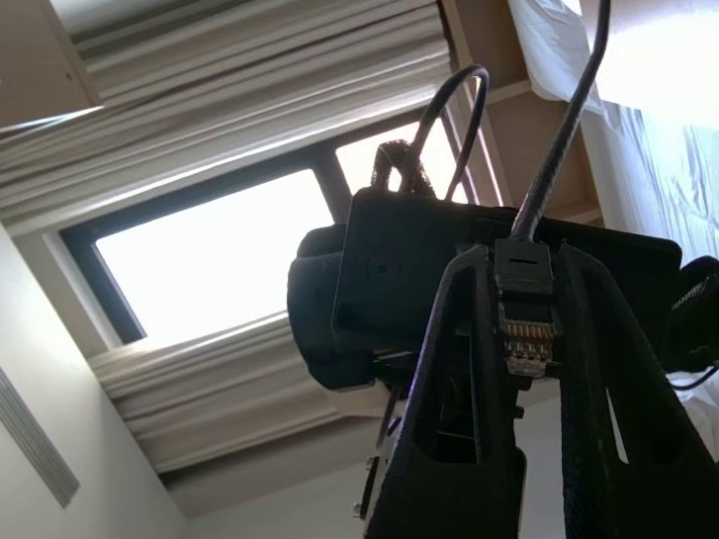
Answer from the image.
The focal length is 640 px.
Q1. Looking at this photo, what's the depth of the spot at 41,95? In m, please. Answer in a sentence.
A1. The distance between the lens and the spot at 41,95 is 1.016 m.

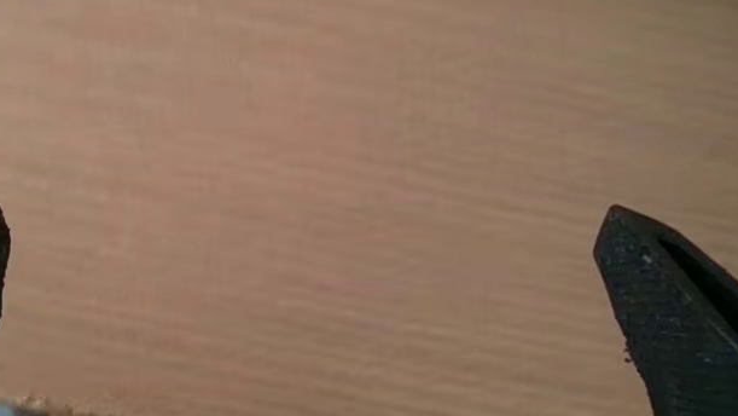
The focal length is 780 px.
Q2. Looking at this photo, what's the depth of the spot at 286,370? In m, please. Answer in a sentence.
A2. The distance between the lens and the spot at 286,370 is 0.231 m.

